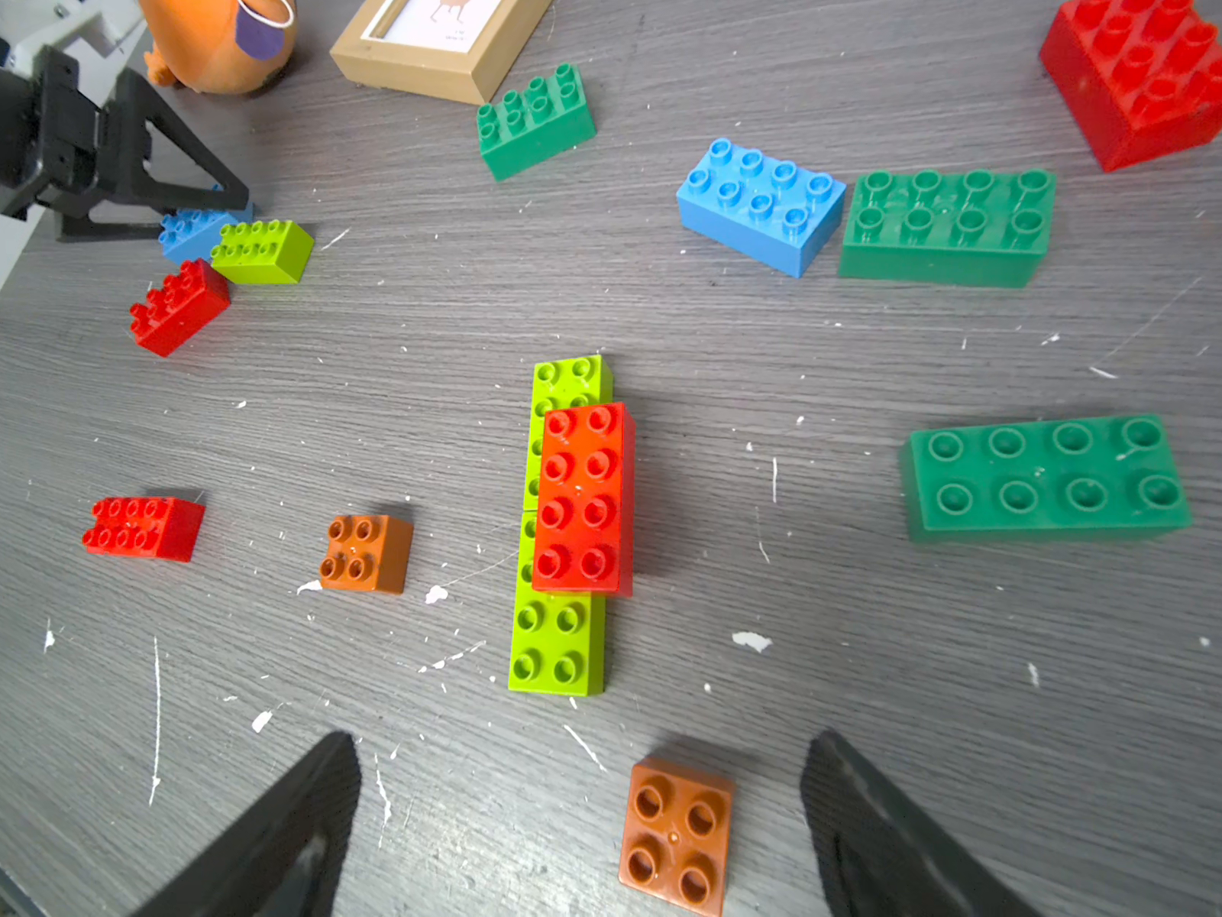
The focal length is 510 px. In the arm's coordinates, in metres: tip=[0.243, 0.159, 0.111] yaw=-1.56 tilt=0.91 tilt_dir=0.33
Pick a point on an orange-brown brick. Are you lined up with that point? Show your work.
Orange-brown brick: at (677, 834)
Where the gripper would land, going straight down: (697, 722)
Gap right in the picture ≈ -0.004 m
Gap up in the picture ≈ -0.029 m
Picture right, in the arm's axes = (cos(yaw), sin(yaw)) = (cos(-1.56), sin(-1.56)) = (0.011, -1.000)
Picture up, in the arm's axes = (-sin(yaw), cos(yaw)) = (1.000, 0.011)
Move = gap right · picture right + gap up · picture up = -0.004 · (0.011, -1.000) + (-0.029) · (1.000, 0.011) = (-0.029, 0.004) m
Goal = tip + move = (0.243, 0.159) + (-0.029, 0.004) = (0.214, 0.163) m
Distance to move = √((-0.029)² + 0.004²) = 0.029 m
Lined up (within 0.02 m)? 0.029 ≥ 0.02, so no
